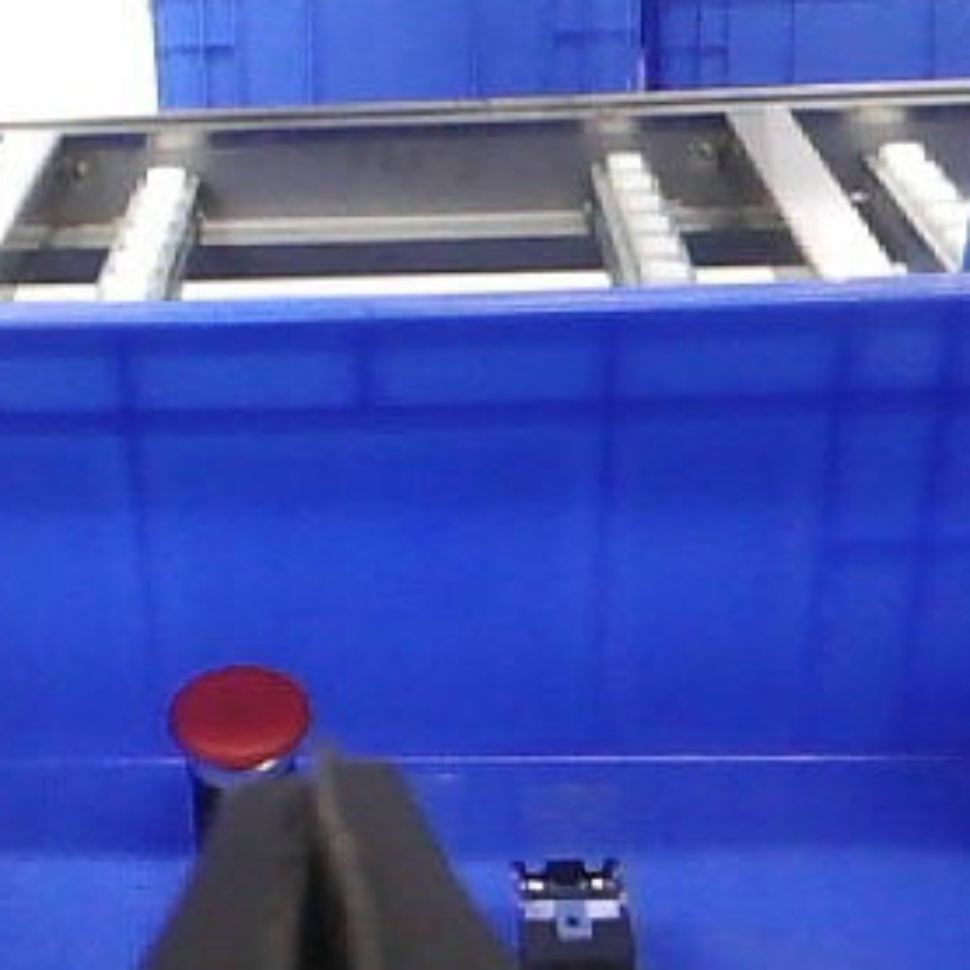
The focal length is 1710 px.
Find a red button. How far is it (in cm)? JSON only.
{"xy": [239, 716], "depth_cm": 45.3}
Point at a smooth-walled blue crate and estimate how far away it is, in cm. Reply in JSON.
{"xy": [957, 642], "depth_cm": 50.8}
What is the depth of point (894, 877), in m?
0.48
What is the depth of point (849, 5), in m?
1.61
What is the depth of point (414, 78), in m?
1.41
